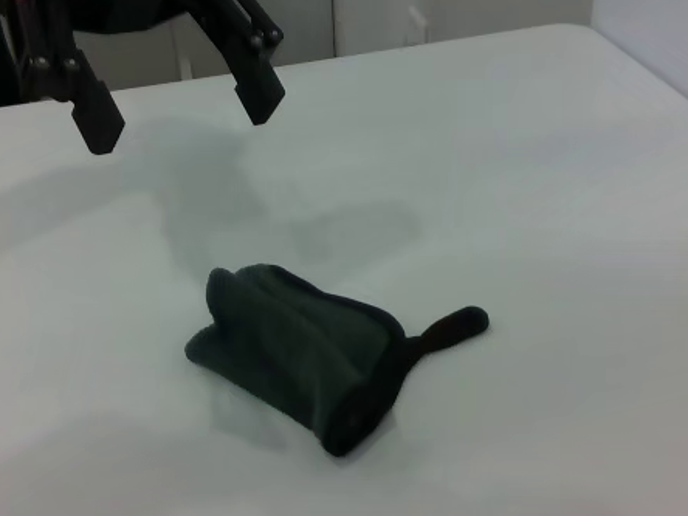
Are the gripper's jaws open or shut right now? They are open.
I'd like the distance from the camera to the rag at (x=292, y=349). Approximately 44.3 cm
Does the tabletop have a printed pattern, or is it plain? The tabletop is plain white with no printed pattern, just some soft shadows.
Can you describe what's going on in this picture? A crumpled, dark green cloth with a darker edge and a narrow piece sticking out lies on a smooth white surface. Two black gripper fingers reach in from the upper left, holding nothing. Pale panels are visible in the background.
